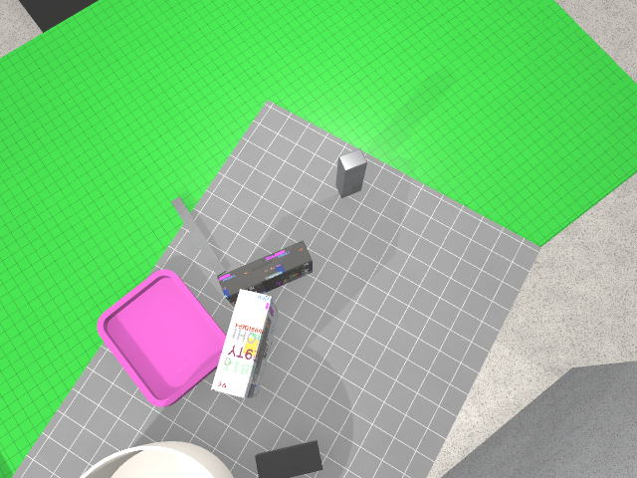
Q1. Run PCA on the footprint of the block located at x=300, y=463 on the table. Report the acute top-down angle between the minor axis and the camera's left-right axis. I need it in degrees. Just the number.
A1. 76

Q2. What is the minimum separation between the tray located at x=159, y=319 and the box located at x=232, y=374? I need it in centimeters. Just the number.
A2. 1

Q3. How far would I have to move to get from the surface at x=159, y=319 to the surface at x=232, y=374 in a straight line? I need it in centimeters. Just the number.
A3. 18

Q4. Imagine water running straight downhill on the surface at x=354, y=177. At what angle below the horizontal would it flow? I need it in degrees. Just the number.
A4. 90

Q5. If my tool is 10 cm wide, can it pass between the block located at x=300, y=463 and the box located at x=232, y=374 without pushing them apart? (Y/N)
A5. N

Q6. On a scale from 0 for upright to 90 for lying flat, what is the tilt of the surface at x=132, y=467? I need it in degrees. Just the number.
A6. 90

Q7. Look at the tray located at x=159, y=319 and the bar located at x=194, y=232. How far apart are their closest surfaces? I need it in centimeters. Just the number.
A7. 3

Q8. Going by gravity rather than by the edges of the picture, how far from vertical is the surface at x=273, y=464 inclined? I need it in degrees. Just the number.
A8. 90

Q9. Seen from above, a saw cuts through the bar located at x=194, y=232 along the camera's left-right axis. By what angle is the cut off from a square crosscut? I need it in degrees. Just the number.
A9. 35

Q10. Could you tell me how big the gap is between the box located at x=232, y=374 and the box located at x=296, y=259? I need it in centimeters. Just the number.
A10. 1

